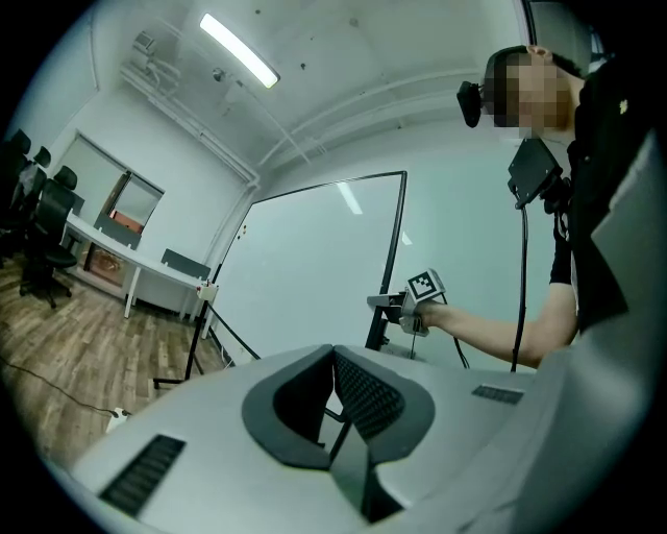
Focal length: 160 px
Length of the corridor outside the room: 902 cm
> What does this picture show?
A fisheye view over a gripper's dark jaws shows a person in a black top holding a device with a square black-and-white marker, in a room with a whiteboard, desks, office chairs and a wood-look floor.
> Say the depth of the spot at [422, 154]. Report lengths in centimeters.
114.8 cm
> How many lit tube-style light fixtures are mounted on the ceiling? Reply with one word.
One
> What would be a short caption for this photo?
Person holding a device in an office
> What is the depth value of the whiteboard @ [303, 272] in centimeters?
59.9 cm
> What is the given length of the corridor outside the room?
902 cm
